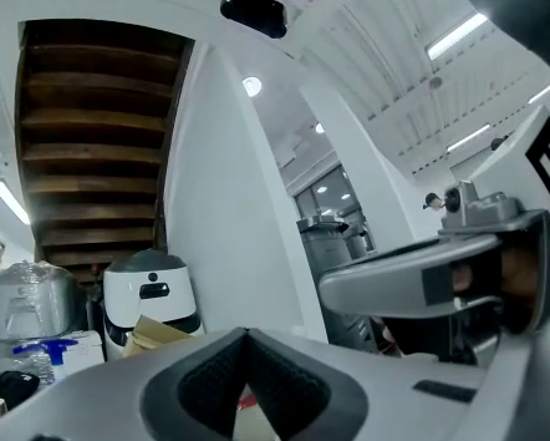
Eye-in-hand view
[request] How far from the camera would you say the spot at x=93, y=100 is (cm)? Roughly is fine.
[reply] Around 80 cm
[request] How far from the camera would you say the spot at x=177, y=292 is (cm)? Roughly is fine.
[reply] Around 86 cm
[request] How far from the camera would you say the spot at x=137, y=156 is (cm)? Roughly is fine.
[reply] Around 118 cm
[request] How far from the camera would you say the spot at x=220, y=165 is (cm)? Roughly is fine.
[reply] Around 77 cm
